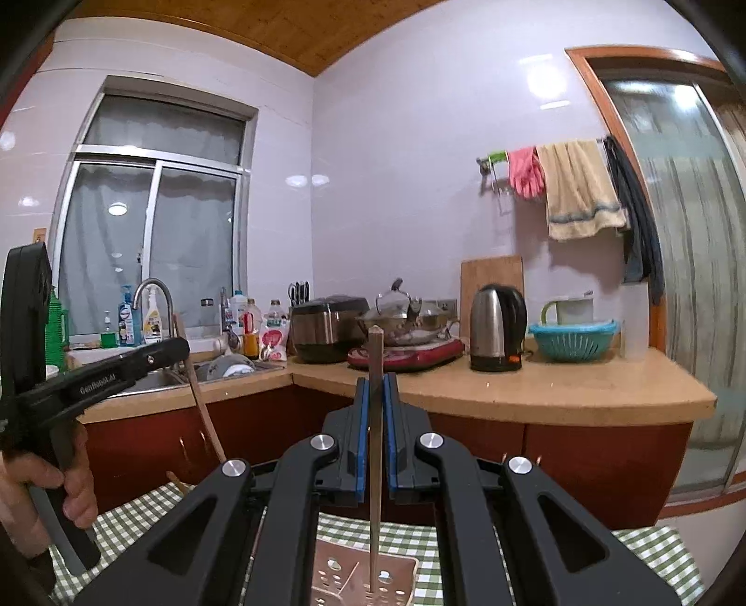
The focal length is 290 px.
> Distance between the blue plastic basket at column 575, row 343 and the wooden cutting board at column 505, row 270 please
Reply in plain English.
distance from the blue plastic basket at column 575, row 343 to the wooden cutting board at column 505, row 270 is roughly 0.436 metres
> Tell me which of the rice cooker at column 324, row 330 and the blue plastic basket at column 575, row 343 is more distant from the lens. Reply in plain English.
Looking at the rice cooker at column 324, row 330 and the blue plastic basket at column 575, row 343, the one further back is the rice cooker.
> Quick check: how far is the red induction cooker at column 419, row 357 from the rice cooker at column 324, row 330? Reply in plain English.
A straight line from the red induction cooker at column 419, row 357 to the rice cooker at column 324, row 330 would be 0.387 metres long.
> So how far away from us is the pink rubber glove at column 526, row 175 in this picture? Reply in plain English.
Measured from the camera, the pink rubber glove at column 526, row 175 is 0.811 metres away.
